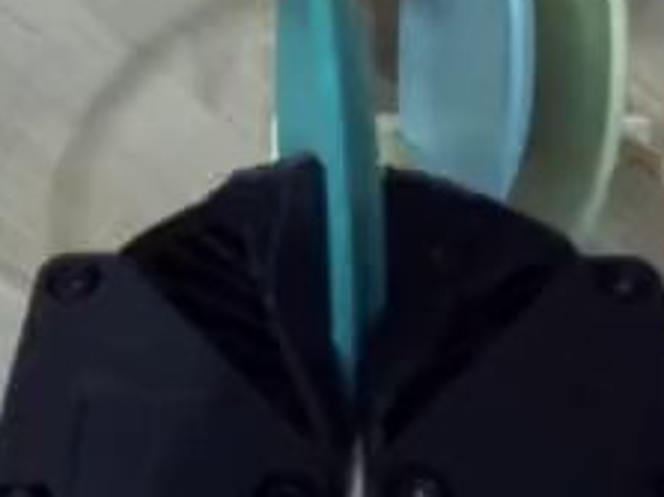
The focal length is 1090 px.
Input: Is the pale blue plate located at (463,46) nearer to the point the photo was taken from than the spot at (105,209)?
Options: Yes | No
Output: Yes
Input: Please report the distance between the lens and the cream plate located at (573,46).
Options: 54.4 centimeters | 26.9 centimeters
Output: 26.9 centimeters
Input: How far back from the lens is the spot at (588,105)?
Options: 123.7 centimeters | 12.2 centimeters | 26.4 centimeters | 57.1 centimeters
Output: 26.4 centimeters
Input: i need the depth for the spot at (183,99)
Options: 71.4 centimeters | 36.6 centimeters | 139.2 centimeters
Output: 36.6 centimeters
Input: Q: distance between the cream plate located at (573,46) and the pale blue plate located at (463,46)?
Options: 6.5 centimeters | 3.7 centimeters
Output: 3.7 centimeters
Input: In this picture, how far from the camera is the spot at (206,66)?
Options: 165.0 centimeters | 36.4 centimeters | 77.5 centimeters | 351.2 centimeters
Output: 36.4 centimeters
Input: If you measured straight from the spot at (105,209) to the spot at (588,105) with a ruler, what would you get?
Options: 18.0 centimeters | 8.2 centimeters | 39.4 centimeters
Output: 18.0 centimeters
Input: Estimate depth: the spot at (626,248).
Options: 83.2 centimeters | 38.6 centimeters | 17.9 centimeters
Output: 38.6 centimeters
